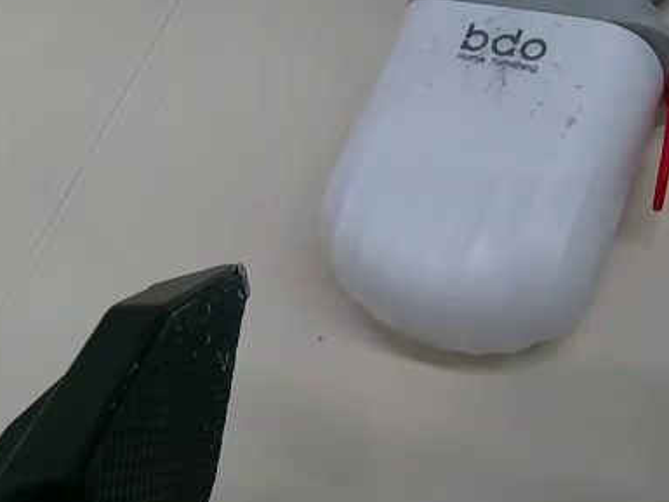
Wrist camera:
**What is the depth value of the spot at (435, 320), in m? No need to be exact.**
0.14

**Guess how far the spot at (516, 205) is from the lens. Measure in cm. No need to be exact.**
13

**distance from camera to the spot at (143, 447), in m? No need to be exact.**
0.07

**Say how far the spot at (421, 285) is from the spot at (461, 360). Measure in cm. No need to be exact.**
3

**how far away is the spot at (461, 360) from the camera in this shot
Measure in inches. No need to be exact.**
6

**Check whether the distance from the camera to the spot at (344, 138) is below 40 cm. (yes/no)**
yes

